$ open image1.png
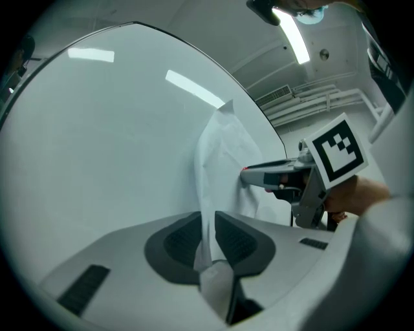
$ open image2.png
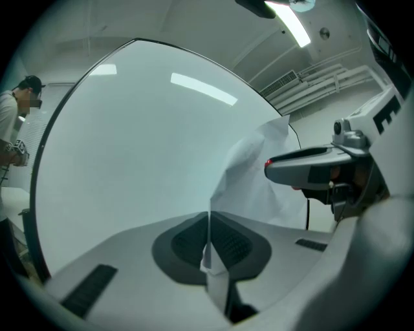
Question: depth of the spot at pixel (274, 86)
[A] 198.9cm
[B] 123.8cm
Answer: B

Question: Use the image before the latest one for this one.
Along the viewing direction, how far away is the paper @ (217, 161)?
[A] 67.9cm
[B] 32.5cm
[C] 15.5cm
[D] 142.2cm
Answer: C

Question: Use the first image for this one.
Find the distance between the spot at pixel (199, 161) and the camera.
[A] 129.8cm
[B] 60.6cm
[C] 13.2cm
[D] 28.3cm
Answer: C

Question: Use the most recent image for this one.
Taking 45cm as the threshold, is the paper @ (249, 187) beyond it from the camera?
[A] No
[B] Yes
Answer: A

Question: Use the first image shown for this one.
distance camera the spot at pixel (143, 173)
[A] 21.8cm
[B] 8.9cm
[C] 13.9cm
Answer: B

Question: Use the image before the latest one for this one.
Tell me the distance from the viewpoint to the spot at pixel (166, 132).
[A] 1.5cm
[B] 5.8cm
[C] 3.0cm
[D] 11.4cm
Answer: D

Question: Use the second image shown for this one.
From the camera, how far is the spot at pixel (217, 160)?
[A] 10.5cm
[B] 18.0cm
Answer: B

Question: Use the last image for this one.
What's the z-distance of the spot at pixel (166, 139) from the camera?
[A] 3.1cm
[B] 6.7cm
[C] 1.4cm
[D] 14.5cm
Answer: D

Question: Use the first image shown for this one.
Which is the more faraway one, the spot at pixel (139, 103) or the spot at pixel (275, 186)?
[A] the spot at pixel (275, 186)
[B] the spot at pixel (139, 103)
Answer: A

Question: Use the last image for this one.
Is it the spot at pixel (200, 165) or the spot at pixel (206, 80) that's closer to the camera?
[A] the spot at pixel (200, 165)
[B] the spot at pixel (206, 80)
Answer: A

